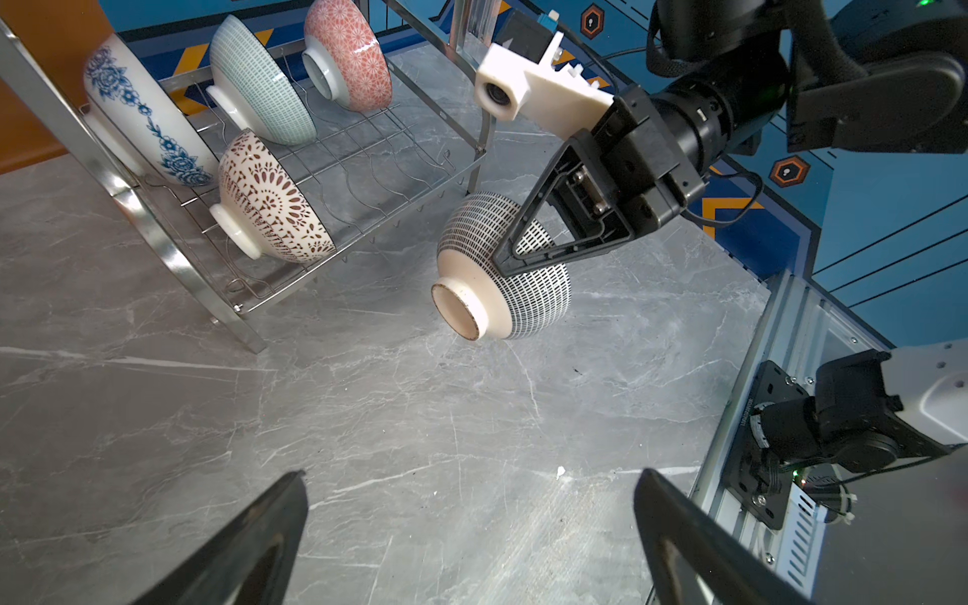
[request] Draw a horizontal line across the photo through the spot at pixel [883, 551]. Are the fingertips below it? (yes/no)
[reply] No
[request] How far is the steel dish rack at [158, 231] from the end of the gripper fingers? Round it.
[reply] Approximately 25 cm
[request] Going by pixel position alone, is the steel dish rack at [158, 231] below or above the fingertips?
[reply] Above
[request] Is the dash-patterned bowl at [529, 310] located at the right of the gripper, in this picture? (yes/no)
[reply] Yes
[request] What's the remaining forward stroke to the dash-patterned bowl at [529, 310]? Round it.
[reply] Approximately 14 cm
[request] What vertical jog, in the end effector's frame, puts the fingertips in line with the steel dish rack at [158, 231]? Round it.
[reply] Up: 3 cm
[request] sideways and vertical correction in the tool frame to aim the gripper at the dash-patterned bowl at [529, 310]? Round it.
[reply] Right: 4 cm / down: 2 cm
